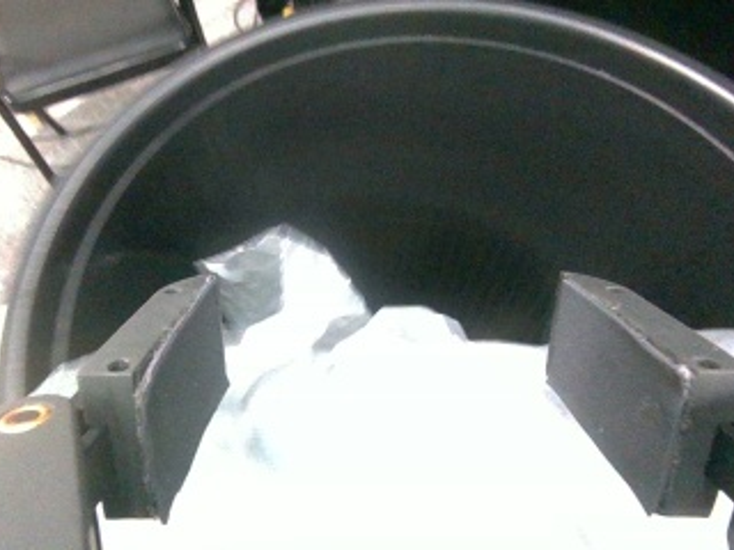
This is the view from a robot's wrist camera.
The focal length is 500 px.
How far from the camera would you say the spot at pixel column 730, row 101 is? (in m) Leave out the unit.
0.173
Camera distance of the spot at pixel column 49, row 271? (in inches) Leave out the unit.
5.5
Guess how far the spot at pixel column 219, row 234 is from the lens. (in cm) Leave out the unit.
22.1
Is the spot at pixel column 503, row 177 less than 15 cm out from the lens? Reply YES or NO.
NO
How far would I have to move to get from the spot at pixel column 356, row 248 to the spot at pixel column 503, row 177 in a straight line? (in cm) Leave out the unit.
8.2
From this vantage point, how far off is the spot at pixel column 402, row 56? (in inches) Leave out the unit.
8.3
